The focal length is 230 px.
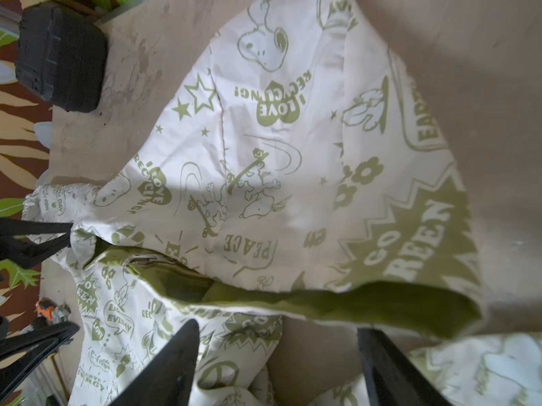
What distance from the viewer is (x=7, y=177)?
0.558 metres

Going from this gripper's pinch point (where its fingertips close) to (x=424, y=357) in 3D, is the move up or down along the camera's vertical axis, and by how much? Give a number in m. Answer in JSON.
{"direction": "down", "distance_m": 0.036}

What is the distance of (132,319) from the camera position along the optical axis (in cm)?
28.6

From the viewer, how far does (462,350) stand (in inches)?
4.90

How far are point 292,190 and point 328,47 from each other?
0.093 metres

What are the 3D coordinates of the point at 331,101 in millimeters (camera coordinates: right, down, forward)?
(41, -64, 153)

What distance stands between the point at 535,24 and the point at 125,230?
28.2 centimetres

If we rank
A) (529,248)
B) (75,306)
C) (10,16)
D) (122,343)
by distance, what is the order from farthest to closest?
(10,16)
(75,306)
(122,343)
(529,248)

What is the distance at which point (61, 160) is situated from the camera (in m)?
0.514

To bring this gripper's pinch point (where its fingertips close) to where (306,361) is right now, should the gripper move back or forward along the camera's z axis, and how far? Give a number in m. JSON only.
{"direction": "forward", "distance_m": 0.089}

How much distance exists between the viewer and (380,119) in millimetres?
121

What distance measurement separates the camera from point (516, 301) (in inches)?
4.70

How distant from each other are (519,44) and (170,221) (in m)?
0.249

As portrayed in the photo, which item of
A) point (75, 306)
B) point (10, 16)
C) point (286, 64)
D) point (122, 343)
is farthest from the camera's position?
point (10, 16)

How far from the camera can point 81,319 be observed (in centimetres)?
43.8

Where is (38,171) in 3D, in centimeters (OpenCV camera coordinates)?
(-59.7, -7.7, 60.0)

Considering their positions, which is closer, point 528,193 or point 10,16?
point 528,193

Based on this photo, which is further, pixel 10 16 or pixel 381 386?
pixel 10 16

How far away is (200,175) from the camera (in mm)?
197

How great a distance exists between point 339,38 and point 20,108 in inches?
30.46

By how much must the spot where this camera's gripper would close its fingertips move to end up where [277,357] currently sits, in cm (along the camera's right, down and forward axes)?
(0.3, 7.6, 10.4)

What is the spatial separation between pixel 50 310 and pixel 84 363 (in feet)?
0.734

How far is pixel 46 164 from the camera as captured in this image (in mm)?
610

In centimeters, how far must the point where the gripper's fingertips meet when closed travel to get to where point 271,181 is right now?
11.1

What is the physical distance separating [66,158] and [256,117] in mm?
533

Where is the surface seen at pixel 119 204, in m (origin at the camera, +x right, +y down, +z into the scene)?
(-0.129, 0.001, 0.198)

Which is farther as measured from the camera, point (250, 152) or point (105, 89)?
point (105, 89)
